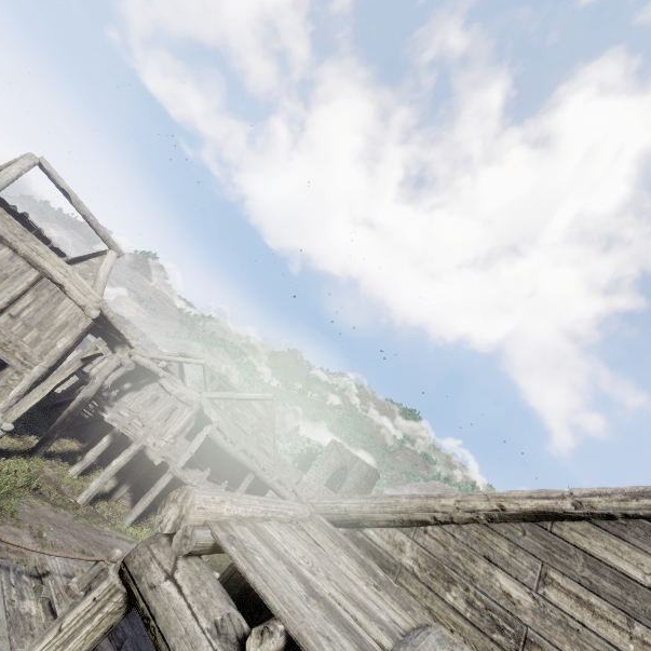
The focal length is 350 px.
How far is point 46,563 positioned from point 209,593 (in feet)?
15.6

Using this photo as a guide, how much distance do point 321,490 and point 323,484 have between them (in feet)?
2.12

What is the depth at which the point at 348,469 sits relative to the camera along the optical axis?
112ft

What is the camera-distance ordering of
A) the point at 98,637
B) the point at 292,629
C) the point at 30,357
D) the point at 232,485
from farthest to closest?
the point at 232,485 → the point at 30,357 → the point at 98,637 → the point at 292,629

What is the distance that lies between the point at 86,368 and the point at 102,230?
14307 millimetres

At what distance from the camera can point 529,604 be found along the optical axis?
3.87m

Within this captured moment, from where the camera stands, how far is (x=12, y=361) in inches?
488

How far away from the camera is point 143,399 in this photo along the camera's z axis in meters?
21.0

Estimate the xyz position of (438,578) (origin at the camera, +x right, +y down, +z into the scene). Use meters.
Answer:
(1.46, 3.27, 4.34)

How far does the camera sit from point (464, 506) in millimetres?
4621

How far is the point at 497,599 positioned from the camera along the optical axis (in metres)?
4.00

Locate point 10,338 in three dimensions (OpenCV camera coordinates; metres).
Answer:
(-10.99, 0.50, 12.29)

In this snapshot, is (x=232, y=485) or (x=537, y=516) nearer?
(x=537, y=516)

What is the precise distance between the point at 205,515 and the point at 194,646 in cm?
104

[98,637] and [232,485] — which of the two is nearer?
[98,637]

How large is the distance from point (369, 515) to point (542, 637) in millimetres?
2279

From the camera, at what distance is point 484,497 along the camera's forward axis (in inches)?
182

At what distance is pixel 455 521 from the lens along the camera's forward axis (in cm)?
465

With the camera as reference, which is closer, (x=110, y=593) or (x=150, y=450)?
(x=110, y=593)

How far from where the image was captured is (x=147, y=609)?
2.83 metres

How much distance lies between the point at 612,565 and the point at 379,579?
2686mm

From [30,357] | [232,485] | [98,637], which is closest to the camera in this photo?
[98,637]

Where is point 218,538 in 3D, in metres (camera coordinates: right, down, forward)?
(-1.01, 2.03, 3.25)
